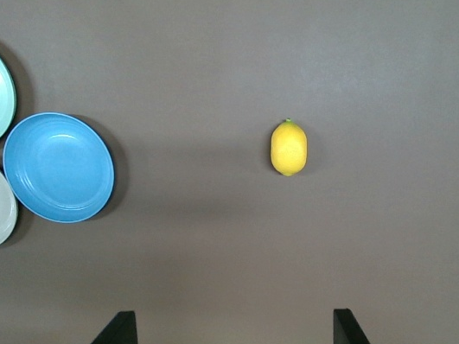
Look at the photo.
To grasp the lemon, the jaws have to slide right.
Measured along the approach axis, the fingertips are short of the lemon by 14.5 in.
